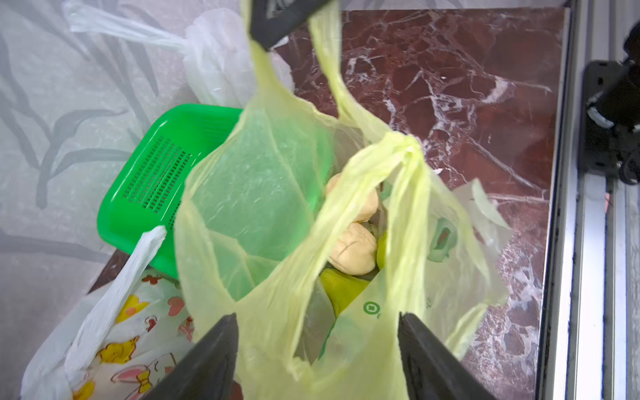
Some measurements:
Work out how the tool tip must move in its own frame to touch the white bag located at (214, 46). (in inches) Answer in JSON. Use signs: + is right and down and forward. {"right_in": -7.0, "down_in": -5.2, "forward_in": 15.4}
